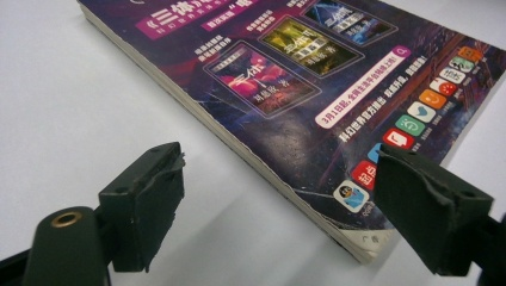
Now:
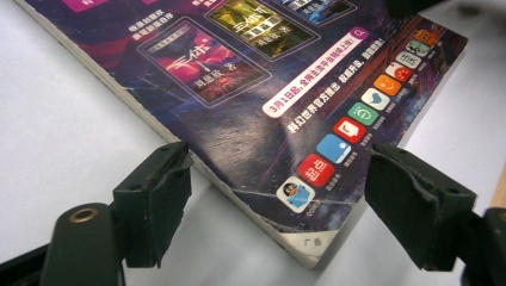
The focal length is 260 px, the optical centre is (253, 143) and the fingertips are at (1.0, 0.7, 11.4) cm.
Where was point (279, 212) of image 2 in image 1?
[337, 211]
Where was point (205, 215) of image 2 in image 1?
[267, 212]
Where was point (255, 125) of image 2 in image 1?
[310, 135]
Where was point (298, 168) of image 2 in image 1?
[352, 173]
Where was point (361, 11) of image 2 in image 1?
[402, 31]
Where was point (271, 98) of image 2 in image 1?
[322, 111]
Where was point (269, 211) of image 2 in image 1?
[328, 210]
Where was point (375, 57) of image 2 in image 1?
[418, 74]
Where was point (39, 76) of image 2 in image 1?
[123, 92]
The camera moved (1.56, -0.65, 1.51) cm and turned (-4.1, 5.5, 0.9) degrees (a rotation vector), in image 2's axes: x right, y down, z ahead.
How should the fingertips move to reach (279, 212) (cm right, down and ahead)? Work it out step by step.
In image 1: (337, 211)
Lens distortion: small
With the camera's turn undone = (337, 211) rotated by (4.1, -5.5, -0.9) degrees = (310, 189)
Disparity in x = 310 − 279 = 31 px
Pixels from centre = 310 − 253 = 57 px
Depth = (focal length × move right − pixels from centre × move ahead) / disparity = (260 × 1.56 − 57 × 1.51) / 31 = (405.6 − 86.07) / 31 = 319.53 / 31 = 10.3 cm
Right of the camera = (x − centre x) × depth / focal length = (279 − 253) × 10.3 / 260 = 1.0 cm
Down from the camera = (y − centre y) × depth / focal length = (212 − 143) × 10.3 / 260 = 2.7 cm
From the fingertips = (right, down, depth) − fingertips = (1.0, 2.7, 10.3) − (1.0, 0.7, 11.4) = (0.0, 2.0, -1.1) cm
Between the fingers? maybe
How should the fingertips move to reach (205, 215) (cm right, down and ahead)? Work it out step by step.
In image 1: (267, 212)
Lens distortion: small
With the camera's turn undone = (267, 212) rotated by (4.1, -5.5, -0.9) degrees = (243, 192)
Disparity in x = 243 − 205 = 38 px
Pixels from centre = 243 − 253 = -10 px
Depth = (focal length × move right − pixels from centre × move ahead) / disparity = (260 × 1.56 − (-10) × 1.51) / 38 = (405.6 − (-15.1)) / 38 = 420.7 / 38 = 11.1 cm
Right of the camera = (x − centre x) × depth / focal length = (205 − 253) × 11.1 / 260 = -2.0 cm
Down from the camera = (y − centre y) × depth / focal length = (215 − 143) × 11.1 / 260 = 3.1 cm
From the fingertips = (right, down, depth) − fingertips = (-2.0, 3.1, 11.1) − (1.0, 0.7, 11.4) = (-3.0, 2.4, -0.3) cm
Between the fingers? no
